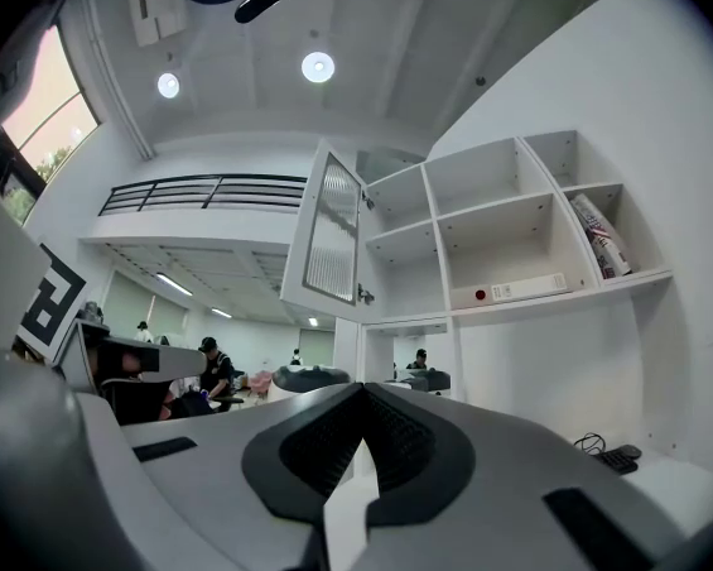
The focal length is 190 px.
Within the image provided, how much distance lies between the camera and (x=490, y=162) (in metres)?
0.613

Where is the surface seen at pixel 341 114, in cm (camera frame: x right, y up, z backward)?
(-35.7, 358.6, -325.1)

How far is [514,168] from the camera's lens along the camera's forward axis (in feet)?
1.964

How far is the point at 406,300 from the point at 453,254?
275mm

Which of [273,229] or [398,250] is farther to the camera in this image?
[273,229]

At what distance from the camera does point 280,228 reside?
2.176 meters

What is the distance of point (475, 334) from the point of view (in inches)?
44.36

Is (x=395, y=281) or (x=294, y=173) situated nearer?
(x=395, y=281)

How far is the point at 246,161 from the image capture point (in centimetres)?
274.6

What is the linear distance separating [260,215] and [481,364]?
8.871 ft

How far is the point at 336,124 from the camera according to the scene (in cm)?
318.6

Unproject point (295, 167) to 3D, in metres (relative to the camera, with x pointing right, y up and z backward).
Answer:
(-1.019, 1.961, -2.846)

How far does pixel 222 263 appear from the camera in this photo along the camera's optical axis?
2.856m

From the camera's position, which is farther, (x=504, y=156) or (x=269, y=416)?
(x=504, y=156)

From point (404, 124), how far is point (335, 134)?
5.459 feet

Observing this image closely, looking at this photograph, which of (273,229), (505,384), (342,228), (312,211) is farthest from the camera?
(273,229)

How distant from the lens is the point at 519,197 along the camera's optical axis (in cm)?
44.0

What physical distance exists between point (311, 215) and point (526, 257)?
77.1cm

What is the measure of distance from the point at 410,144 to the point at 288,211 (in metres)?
2.950

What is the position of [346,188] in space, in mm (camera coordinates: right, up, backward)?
(-41, 374, -697)

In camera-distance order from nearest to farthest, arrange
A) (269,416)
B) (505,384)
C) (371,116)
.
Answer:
1. (269,416)
2. (505,384)
3. (371,116)

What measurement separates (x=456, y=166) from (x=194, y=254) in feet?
11.877

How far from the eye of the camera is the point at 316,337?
19.162 ft
